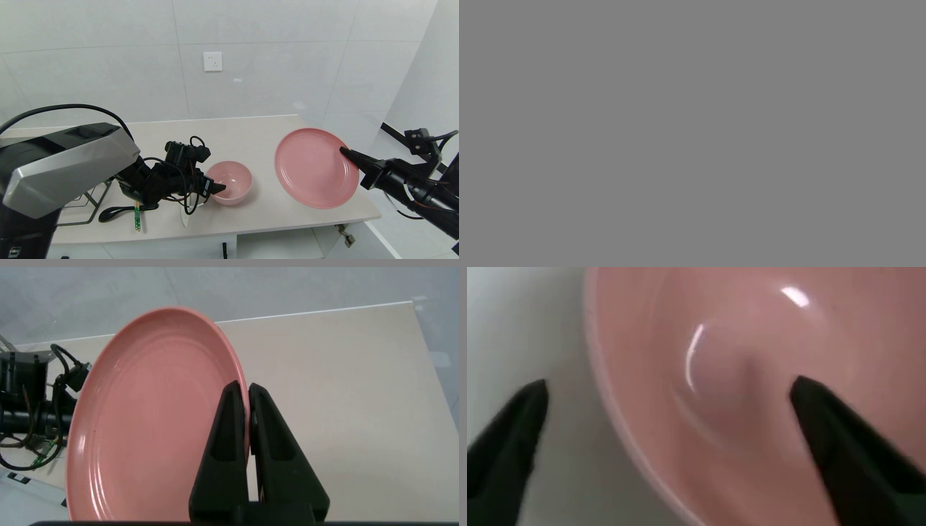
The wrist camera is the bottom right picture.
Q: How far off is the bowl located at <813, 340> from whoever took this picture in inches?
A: Approximately 6.9 in
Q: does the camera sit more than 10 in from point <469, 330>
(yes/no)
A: No
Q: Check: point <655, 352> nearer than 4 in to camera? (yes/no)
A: No
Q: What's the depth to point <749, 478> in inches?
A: Approximately 6.1 in
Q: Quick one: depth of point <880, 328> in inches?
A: Approximately 6.6 in
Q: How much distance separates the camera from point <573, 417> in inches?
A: Approximately 6.5 in
